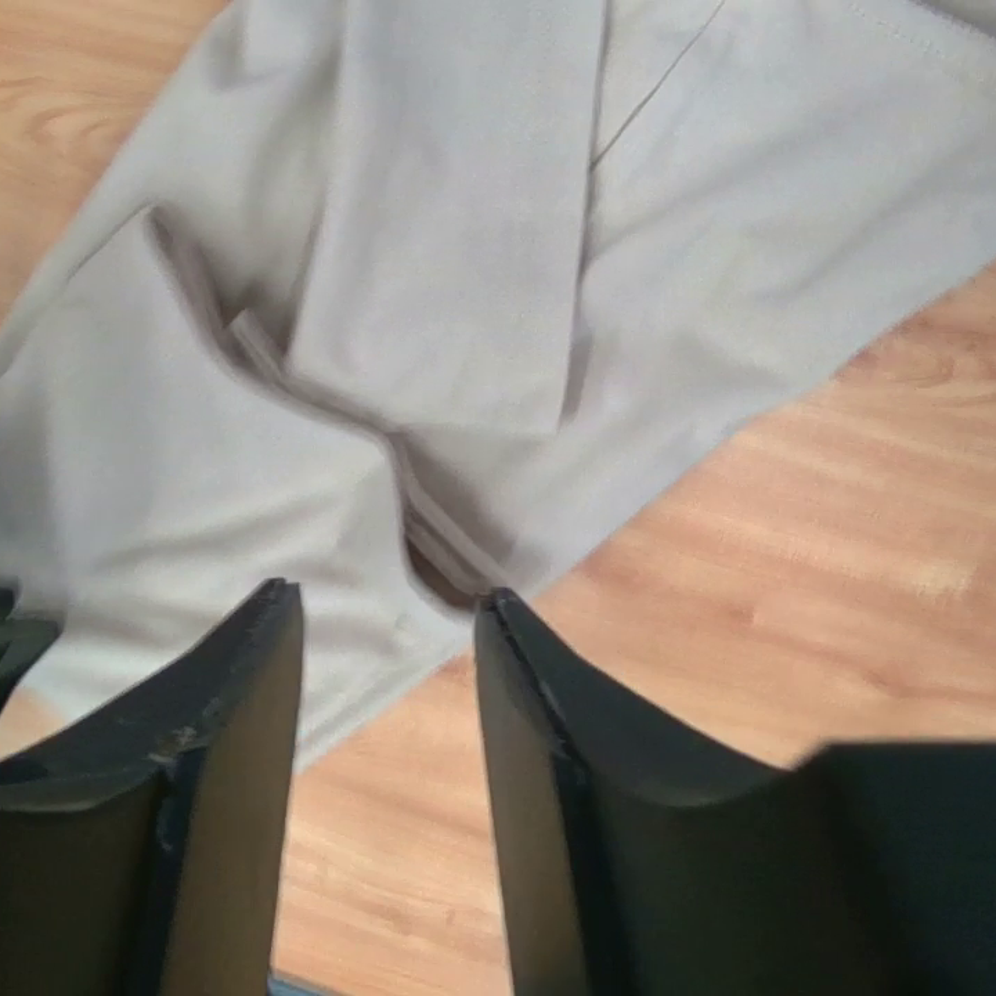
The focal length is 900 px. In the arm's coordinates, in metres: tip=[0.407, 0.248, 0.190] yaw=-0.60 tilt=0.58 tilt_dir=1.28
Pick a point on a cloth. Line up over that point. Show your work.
Cloth: at (483, 240)
Going straight down, the gripper lands at: (491, 377)
Gap right in the picture ≈ -0.004 m
Gap up in the picture ≈ 0.048 m
Picture right, in the arm's axes = (cos(yaw), sin(yaw)) = (cos(-0.60), sin(-0.60)) = (0.825, -0.565)
Picture up, in the arm's axes = (-sin(yaw), cos(yaw)) = (0.565, 0.825)
Move = gap right × picture right + gap up × picture up = -0.004 × (0.825, -0.565) + 0.048 × (0.565, 0.825) = (0.024, 0.042) m
Target = tip + move = (0.407, 0.248) + (0.024, 0.042) = (0.431, 0.290) m
Length of the move = √(0.024² + 0.042²) = 0.048 m
Lined up before the move (within 0.02 m)? 0.048 ≥ 0.02, so no
